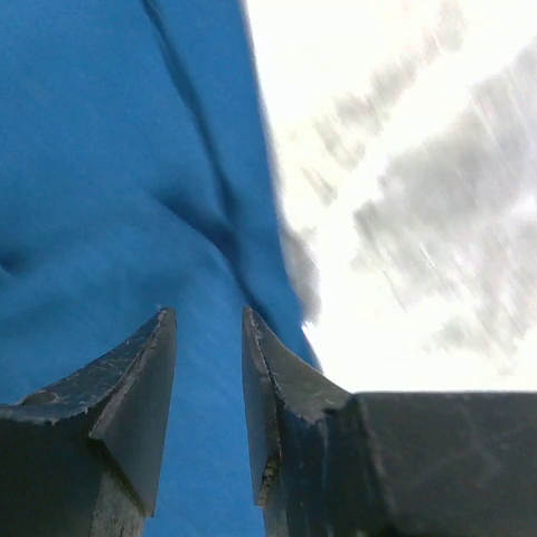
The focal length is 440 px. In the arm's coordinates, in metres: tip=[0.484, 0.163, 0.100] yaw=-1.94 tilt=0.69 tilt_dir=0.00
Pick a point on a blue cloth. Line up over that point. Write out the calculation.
Blue cloth: at (60, 153)
Going straight down, the gripper lands at: (257, 268)
Error right in the image ≈ -0.107 m
Error up in the image ≈ 0.056 m
Image right, in the arm's axes = (cos(yaw), sin(yaw)) = (cos(-1.94), sin(-1.94)) = (-0.361, -0.933)
Image up, in the arm's axes = (-sin(yaw), cos(yaw)) = (0.933, -0.361)
Move = error right · image right + error up · image up = -0.107 · (-0.361, -0.933) + 0.056 · (0.933, -0.361) = (0.091, 0.080) m
Goal = tip + move = (0.484, 0.163) + (0.091, 0.080) = (0.575, 0.243) m
Distance to move = √(0.091² + 0.080²) = 0.121 m
Lined up already (within 0.02 m)? 0.121 ≥ 0.02, so no
